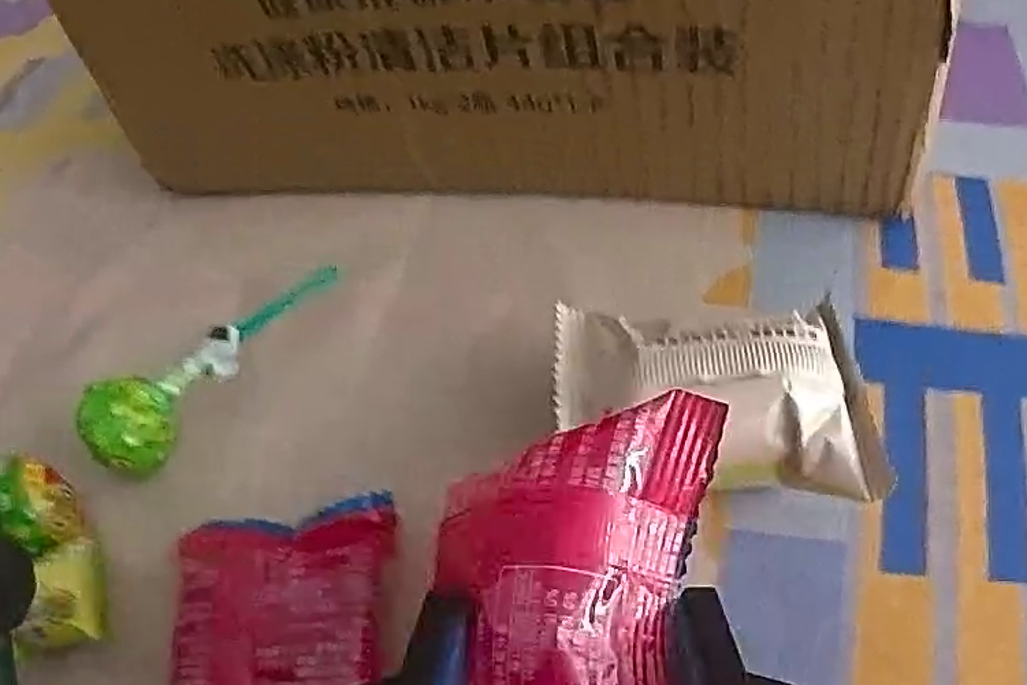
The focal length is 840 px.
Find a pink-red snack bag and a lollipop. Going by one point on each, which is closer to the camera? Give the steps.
Pink-red snack bag: at (568, 546), depth ~ 11.5 cm
Lollipop: at (127, 416), depth ~ 17.8 cm
Depths: 11.5 < 17.8
Answer: pink-red snack bag
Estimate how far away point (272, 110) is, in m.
0.210
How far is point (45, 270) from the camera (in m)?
0.247
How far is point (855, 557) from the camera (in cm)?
15.8
